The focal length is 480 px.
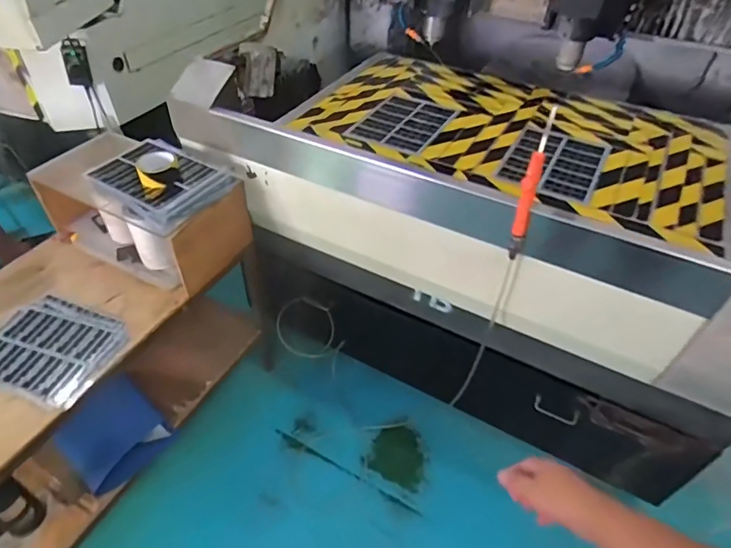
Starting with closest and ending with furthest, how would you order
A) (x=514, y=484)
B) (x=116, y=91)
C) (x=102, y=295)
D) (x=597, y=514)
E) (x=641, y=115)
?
(x=597, y=514)
(x=514, y=484)
(x=102, y=295)
(x=641, y=115)
(x=116, y=91)

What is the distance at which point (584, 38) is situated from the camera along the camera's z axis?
3.938 ft

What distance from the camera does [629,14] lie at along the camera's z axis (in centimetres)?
116.3

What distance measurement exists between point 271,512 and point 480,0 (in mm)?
1555

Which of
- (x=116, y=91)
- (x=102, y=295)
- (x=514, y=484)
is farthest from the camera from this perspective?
(x=116, y=91)

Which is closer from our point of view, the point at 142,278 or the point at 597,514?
the point at 597,514

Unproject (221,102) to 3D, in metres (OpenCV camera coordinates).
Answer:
(-0.339, -0.402, 1.099)

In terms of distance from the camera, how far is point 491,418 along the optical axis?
4.619 ft

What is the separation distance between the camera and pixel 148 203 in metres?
1.004

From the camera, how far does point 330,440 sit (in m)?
1.470

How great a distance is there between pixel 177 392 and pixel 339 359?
0.529 meters

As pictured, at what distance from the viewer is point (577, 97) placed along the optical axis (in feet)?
4.431

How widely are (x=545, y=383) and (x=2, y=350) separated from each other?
1.275 metres

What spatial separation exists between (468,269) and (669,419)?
58.5 cm

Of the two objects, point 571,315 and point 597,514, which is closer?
point 597,514

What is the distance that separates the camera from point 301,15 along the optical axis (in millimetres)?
1487

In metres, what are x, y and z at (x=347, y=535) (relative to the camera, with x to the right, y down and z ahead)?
(-0.056, 0.755, 1.375)

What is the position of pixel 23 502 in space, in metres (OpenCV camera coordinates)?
(-0.754, 0.503, 1.003)

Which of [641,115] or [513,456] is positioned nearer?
[641,115]

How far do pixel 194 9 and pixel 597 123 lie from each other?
1.537 metres

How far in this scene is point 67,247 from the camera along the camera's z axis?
121.0cm

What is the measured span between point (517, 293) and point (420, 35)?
32.72 inches

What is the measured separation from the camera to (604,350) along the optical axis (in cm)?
95.9
